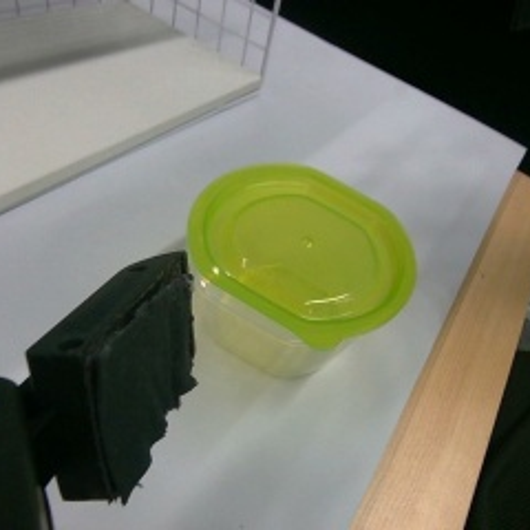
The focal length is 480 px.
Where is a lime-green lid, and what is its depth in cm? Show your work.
Location: (299, 246)
Endpoints: (208, 188), (398, 309)
Size in the image = sqrt((398 - 208)^2 + (309 - 188)^2) = 225 px
Actual size: about 10.0 cm
Depth = focal length * actual size / size in the image = 480 * 10.0 / 225 = 21.3 cm
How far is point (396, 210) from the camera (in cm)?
36.3
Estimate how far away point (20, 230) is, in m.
0.24
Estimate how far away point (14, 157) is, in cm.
26.1
